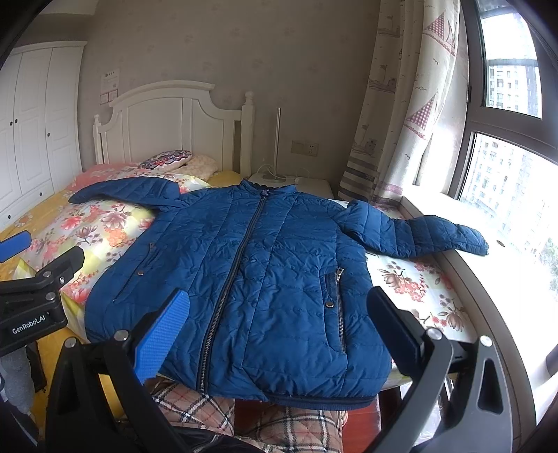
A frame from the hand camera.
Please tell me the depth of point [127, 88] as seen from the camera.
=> The camera is 114.5 cm from point [127, 88].
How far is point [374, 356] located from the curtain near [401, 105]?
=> Best guess: 75.1 cm.
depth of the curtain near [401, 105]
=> Its depth is about 56.7 cm.
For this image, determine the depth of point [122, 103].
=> The camera is 117.1 cm from point [122, 103].
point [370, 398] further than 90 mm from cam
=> yes
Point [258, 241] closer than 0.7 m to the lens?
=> yes
